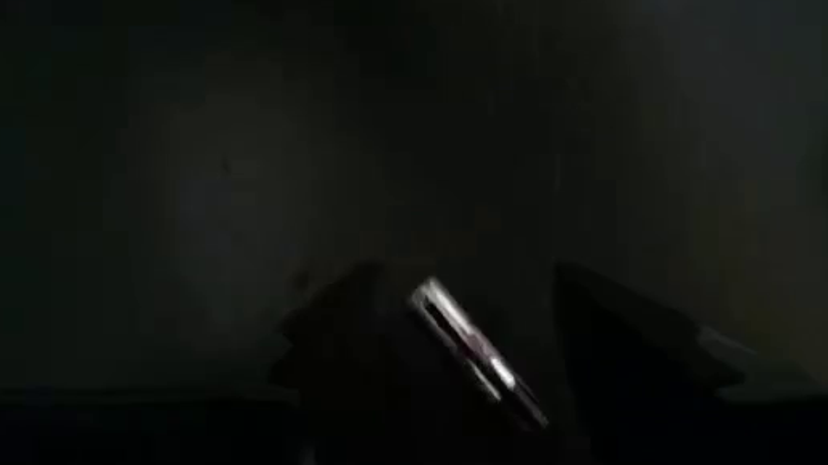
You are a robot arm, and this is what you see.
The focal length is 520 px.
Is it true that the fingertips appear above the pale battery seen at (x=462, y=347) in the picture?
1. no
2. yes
2
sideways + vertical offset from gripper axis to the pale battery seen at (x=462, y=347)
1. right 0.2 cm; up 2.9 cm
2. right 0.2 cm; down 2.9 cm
2
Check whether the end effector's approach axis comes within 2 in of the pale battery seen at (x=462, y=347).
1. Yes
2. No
1
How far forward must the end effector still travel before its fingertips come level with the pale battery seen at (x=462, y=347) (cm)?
1.5 cm
